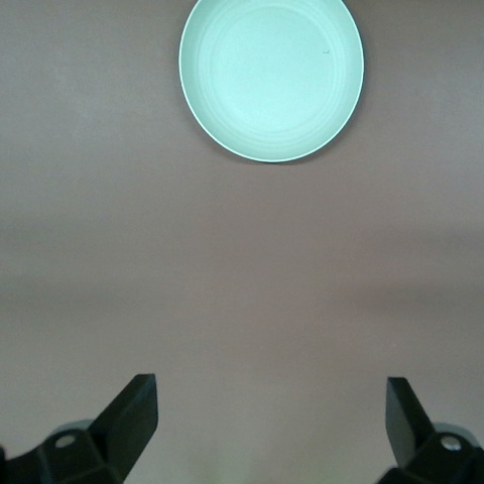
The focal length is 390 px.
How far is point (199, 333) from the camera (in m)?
0.583
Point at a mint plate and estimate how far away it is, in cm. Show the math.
Position in the image: (271, 76)
Endpoints: (180, 81), (363, 81)
Apparent span = 363 - 180 = 183 px
True span ≈ 22.6 cm
Depth = focal length * true span / apparent span = 390 * 22.6 / 183 = 48.2 cm
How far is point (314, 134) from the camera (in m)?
0.511
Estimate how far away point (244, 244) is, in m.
0.552
